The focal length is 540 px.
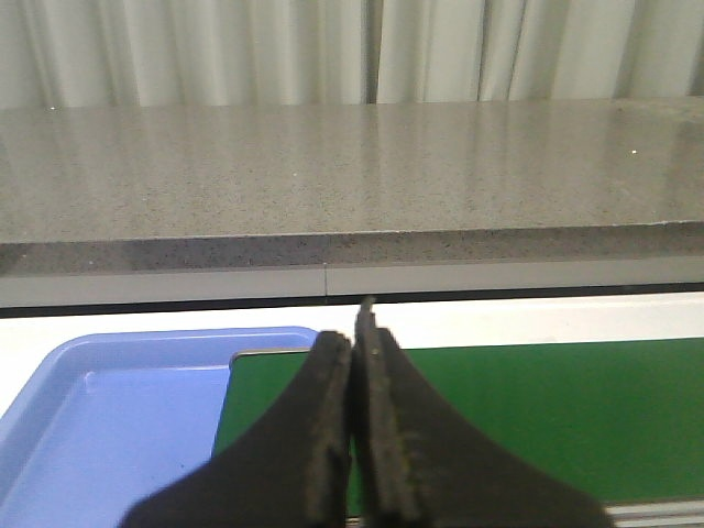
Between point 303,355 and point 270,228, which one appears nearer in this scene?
point 303,355

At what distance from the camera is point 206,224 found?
61.2 centimetres

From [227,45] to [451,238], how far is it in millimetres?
761

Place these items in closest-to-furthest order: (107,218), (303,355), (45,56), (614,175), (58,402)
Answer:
(303,355) < (58,402) < (107,218) < (614,175) < (45,56)

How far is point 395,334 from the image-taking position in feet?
1.903

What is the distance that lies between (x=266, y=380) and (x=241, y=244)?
208mm

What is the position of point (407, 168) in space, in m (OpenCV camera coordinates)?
(0.079, -0.102, 0.779)

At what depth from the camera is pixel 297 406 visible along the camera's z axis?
0.084 meters

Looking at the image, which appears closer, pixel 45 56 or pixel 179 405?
pixel 179 405

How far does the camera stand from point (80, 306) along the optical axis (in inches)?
24.52

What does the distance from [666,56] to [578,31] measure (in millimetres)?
210

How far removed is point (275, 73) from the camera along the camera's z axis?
116.1 centimetres

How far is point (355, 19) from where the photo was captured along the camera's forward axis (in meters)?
1.096

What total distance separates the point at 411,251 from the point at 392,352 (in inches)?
19.76

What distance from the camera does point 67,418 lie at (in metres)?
0.474

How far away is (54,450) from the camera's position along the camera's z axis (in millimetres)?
442

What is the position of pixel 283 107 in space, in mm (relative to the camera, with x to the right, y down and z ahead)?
(-150, -284, 1159)

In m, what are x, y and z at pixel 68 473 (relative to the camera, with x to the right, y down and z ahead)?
(-0.220, 0.181, 0.421)

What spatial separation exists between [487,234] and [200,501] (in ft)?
1.831

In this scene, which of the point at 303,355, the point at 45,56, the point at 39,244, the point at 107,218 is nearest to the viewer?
the point at 303,355

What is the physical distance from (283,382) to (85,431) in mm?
188

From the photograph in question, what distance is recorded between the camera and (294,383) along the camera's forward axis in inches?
3.64

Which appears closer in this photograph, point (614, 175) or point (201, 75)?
point (614, 175)
